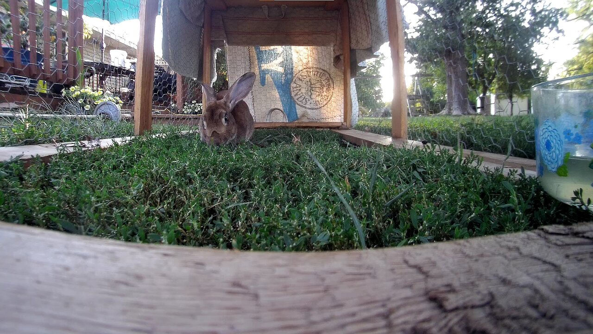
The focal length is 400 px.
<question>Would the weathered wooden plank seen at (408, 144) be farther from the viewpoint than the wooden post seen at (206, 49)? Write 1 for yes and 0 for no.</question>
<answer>0</answer>
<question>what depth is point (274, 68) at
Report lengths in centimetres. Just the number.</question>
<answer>160.5</answer>
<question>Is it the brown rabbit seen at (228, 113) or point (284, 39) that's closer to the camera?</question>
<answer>brown rabbit seen at (228, 113)</answer>
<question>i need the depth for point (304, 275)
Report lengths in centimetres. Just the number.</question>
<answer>29.6</answer>
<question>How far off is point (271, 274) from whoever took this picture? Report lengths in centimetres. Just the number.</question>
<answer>29.5</answer>
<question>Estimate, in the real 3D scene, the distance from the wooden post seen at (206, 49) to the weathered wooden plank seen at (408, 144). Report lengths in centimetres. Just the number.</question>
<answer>81.9</answer>
